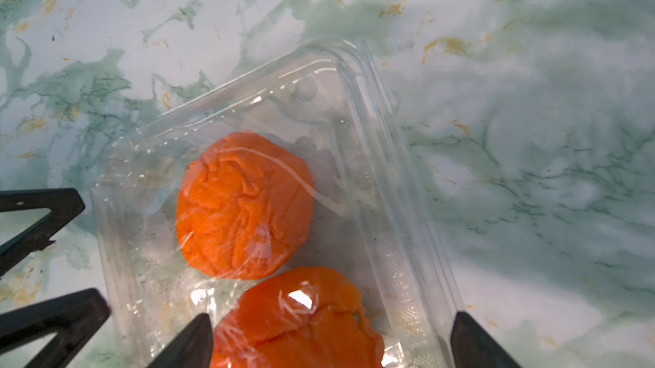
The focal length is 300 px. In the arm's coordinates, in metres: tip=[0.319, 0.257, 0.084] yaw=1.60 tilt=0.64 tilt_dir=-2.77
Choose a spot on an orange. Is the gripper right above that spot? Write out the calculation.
Orange: pixel (245, 199)
Going straight down, the gripper lands at: (346, 293)
Offset right in the image ≈ -0.042 m
Offset up in the image ≈ 0.038 m
Image right, in the arm's axes = (cos(yaw), sin(yaw)) = (cos(1.60), sin(1.60)) = (-0.029, 1.000)
Image up, in the arm's axes = (-sin(yaw), cos(yaw)) = (-1.000, -0.029)
Move = offset right × image right + offset up × image up = -0.042 × (-0.029, 1.000) + 0.038 × (-1.000, -0.029) = (-0.037, -0.043) m
New position = tip + move = (0.319, 0.257) + (-0.037, -0.043) = (0.282, 0.214) m
Length of the move = √((-0.037)² + (-0.043)²) = 0.057 m
Lined up (within 0.02 m)? 0.057 ≥ 0.02, so no
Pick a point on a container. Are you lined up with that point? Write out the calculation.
Container: pixel (311, 101)
Going straight down, the gripper lands at: (346, 293)
Offset right in the image ≈ -0.026 m
Offset up in the image ≈ 0.095 m
Image right, in the arm's axes = (cos(yaw), sin(yaw)) = (cos(1.60), sin(1.60)) = (-0.029, 1.000)
Image up, in the arm's axes = (-sin(yaw), cos(yaw)) = (-1.000, -0.029)
Move = offset right × image right + offset up × image up = -0.026 × (-0.029, 1.000) + 0.095 × (-1.000, -0.029) = (-0.094, -0.029) m
New position = tip + move = (0.319, 0.257) + (-0.094, -0.029) = (0.225, 0.228) m
Length of the move = √((-0.094)² + (-0.029)²) = 0.098 m
Lined up (within 0.02 m)? 0.098 ≥ 0.02, so no
